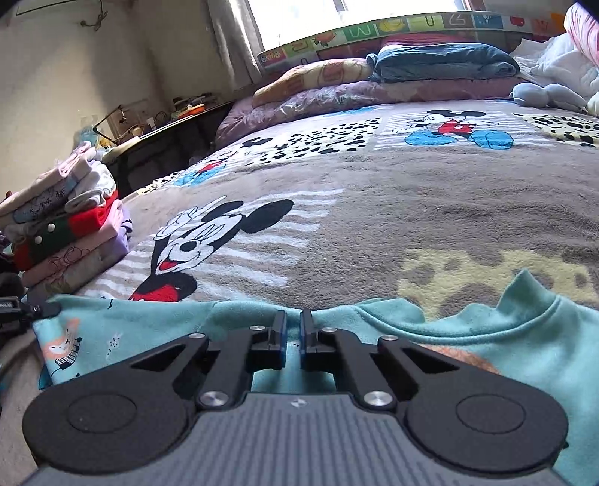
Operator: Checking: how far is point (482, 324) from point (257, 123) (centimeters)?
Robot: 121.5 centimeters.
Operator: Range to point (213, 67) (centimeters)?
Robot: 148.1 centimeters.
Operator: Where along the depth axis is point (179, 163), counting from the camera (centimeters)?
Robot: 190.3 centimeters.
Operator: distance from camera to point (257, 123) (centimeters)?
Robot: 112.5 centimeters.
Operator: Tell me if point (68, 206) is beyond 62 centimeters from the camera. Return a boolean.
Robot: False
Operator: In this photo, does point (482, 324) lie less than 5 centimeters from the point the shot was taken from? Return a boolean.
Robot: False
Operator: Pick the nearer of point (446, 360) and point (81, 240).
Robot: Point (446, 360).
